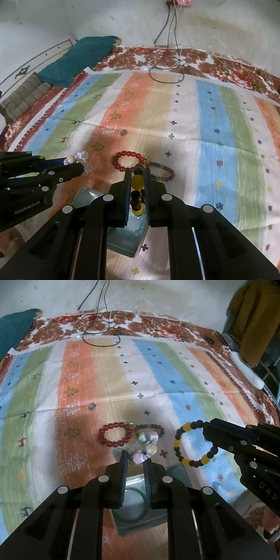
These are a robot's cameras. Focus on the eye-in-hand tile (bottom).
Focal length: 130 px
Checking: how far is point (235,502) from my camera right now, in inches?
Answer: 9.5
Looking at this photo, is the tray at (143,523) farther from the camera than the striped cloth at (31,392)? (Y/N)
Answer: N
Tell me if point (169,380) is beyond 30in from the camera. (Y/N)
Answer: N
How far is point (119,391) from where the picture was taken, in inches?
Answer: 14.4
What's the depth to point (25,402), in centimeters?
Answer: 27.1
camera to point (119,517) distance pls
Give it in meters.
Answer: 0.195
